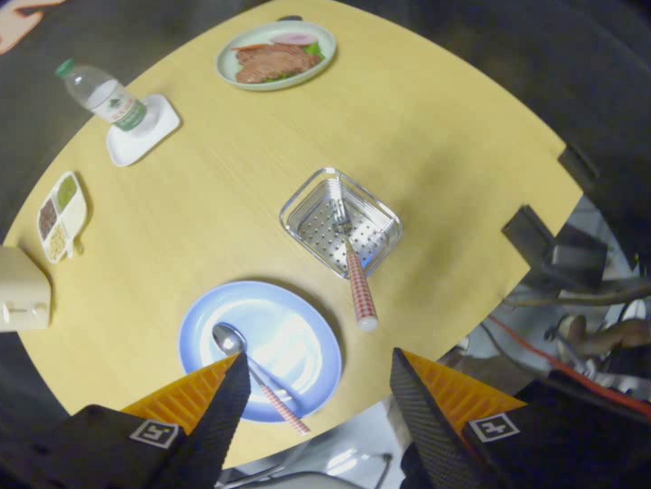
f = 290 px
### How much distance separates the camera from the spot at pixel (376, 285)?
342 mm

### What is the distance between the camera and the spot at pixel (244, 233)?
366 mm

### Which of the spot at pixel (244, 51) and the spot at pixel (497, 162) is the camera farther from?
the spot at pixel (244, 51)

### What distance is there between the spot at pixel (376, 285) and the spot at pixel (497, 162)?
256 mm

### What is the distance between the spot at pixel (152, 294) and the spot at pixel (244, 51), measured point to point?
498 mm

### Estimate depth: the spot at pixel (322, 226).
352 mm

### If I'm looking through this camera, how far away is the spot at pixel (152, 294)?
363 mm

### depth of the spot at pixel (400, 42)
403 mm

